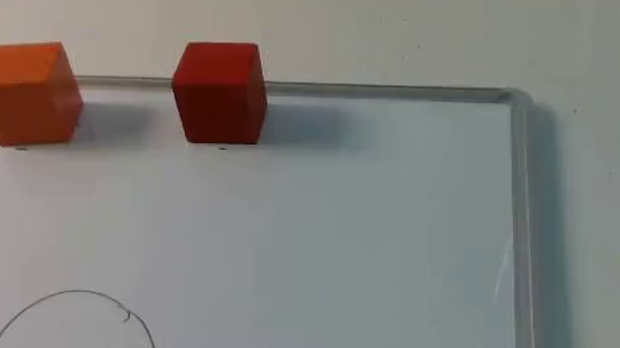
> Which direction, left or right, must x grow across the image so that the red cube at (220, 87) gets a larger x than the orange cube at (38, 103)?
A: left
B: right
B: right
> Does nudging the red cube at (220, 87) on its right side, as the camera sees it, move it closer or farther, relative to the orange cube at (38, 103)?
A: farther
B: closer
B: closer
